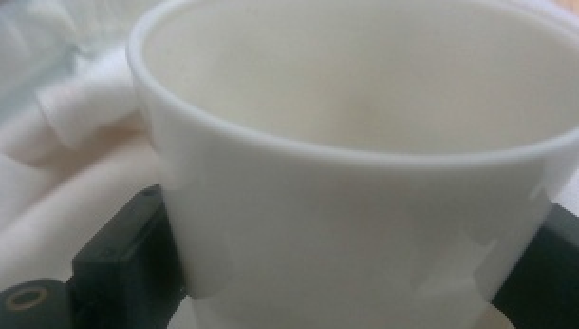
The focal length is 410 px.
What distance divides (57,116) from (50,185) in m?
0.020

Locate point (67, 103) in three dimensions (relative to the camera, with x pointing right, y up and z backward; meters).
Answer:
(-0.061, 0.016, -0.114)

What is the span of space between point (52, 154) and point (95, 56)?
0.032 metres

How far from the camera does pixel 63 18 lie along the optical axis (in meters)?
0.131

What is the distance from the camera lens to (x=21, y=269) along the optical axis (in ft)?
0.348

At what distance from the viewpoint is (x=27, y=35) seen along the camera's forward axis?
4.98 inches

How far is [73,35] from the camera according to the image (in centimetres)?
13.3

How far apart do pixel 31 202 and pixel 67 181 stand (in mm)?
11

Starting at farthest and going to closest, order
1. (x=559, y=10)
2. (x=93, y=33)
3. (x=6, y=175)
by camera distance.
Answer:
1. (x=559, y=10)
2. (x=93, y=33)
3. (x=6, y=175)

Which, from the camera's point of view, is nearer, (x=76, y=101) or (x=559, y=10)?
(x=76, y=101)

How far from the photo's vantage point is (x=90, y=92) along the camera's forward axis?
11.6 cm

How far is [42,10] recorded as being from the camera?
0.422ft

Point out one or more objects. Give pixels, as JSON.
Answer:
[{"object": "cup", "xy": [369, 191]}]

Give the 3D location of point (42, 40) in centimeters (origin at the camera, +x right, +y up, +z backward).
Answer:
(-7.6, 3.8, -12.9)

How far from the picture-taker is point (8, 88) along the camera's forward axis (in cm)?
12.2

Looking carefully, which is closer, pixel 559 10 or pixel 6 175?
pixel 6 175

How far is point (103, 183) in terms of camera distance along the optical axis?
12.5 cm
